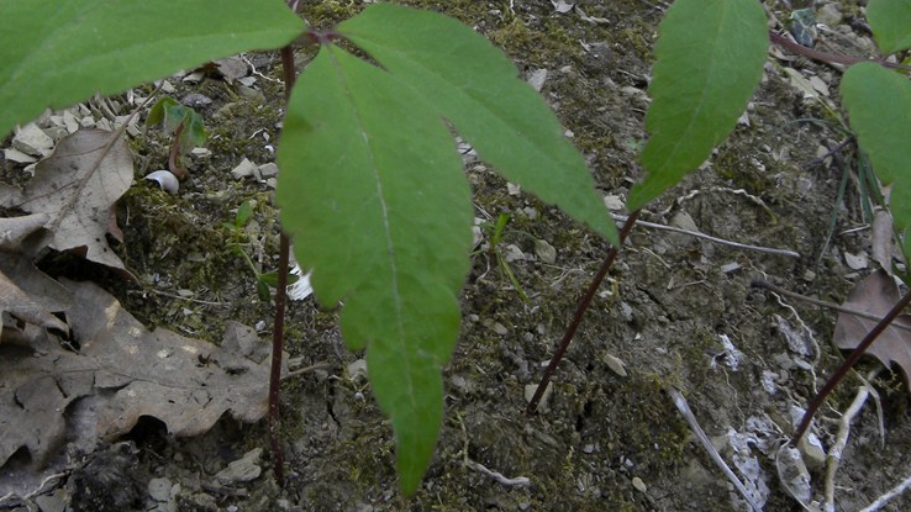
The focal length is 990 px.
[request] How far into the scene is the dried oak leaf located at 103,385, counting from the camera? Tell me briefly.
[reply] I'd say 252 millimeters.
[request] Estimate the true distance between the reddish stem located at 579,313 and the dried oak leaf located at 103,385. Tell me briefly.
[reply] That's roughly 122 millimeters.
